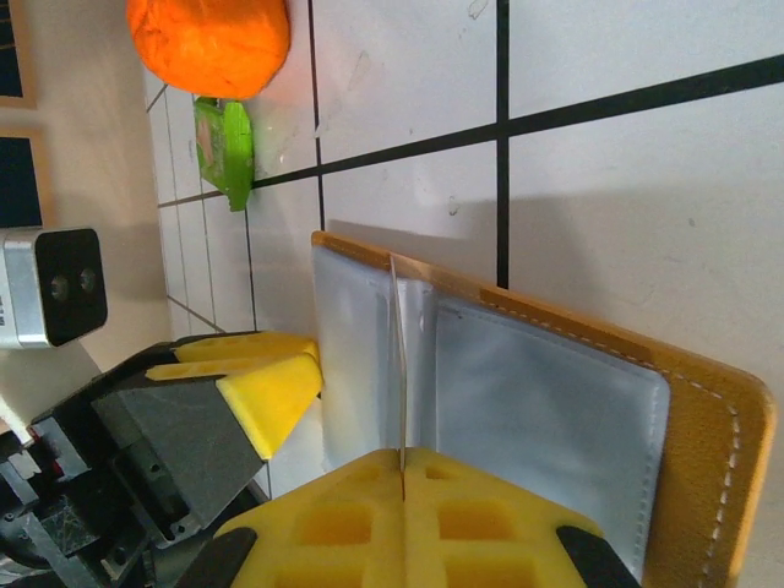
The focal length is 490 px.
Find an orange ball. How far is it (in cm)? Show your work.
Location: (211, 48)
Opposite edges: (137, 49), (288, 49)
Size in pixels = 288 - 137 = 151 px
Actual size ~ 6.4 cm
Distance from the camera = focal length * actual size / size in pixels = 490 * 6.4 / 151 = 20.8 cm
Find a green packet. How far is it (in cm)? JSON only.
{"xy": [224, 134], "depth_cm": 24.4}
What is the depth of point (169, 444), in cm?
16.8
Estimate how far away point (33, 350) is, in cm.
19.3
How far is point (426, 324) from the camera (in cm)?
13.9
